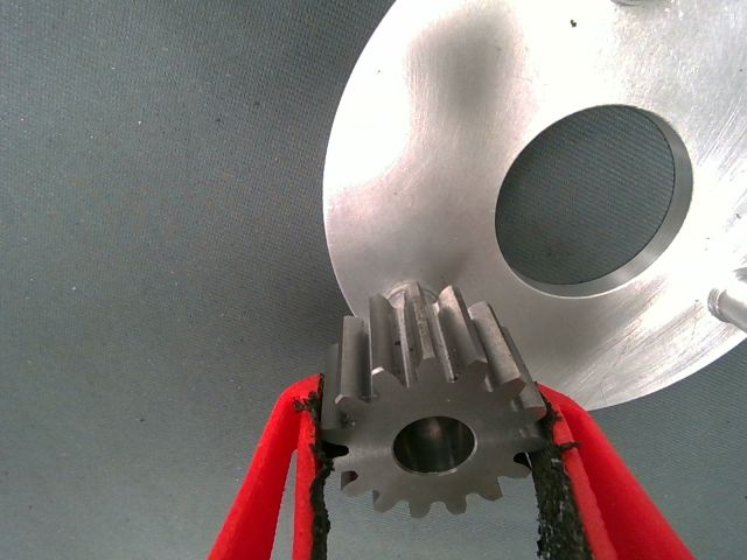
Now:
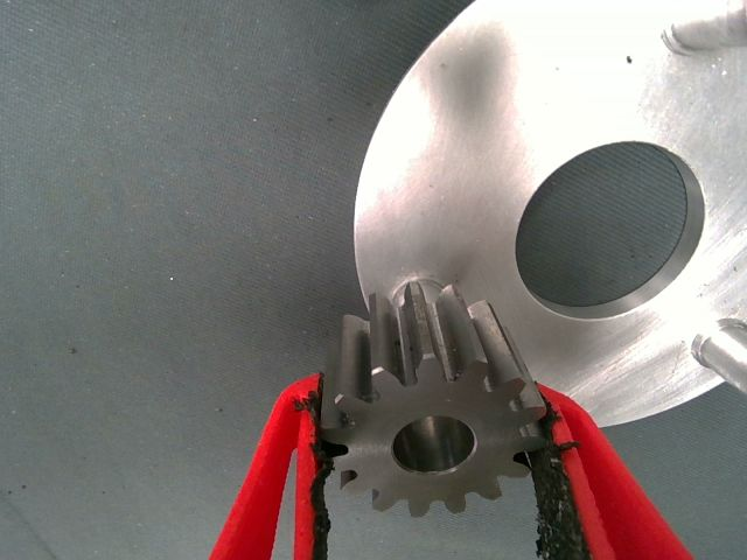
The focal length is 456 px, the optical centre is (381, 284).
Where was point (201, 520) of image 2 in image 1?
[135, 531]
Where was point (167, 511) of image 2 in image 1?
[99, 523]
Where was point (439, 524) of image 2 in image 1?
[378, 530]
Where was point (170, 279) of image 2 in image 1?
[73, 290]
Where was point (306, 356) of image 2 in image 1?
[222, 365]
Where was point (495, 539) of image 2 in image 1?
[437, 544]
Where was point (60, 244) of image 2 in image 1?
out of view
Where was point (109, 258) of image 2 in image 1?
[6, 270]
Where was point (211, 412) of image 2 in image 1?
[132, 423]
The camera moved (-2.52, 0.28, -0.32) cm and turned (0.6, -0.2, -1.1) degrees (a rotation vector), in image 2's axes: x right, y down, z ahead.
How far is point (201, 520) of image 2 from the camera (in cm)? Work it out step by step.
In image 1: (135, 531)
Lens distortion: small
With the camera's turn undone = (135, 531) rotated by (-0.6, 0.2, 1.1) degrees = (131, 532)
Parallax in x = 131 - 201 = -70 px
Pixels from centre = 131 - 381 = -250 px
Depth = (focal length * move right - pixels from centre * move ahead) / parallax = (456 * (-2.52) - (-250) * (-0.32)) / (-70) = (-1149.12 - 80) / (-70) = -1229.12 / (-70) = 17.6 cm
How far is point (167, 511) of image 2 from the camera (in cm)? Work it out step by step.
In image 1: (99, 523)
Lens distortion: small
With the camera's turn undone = (99, 523) rotated by (-0.6, 0.2, 1.1) degrees = (95, 523)
Parallax in x = 95 - 167 = -72 px
Pixels from centre = 95 - 381 = -286 px
Depth = (focal length * move right - pixels from centre * move ahead) / parallax = (456 * (-2.52) - (-286) * (-0.32)) / (-72) = (-1149.12 - 91.52) / (-72) = -1240.64 / (-72) = 17.2 cm
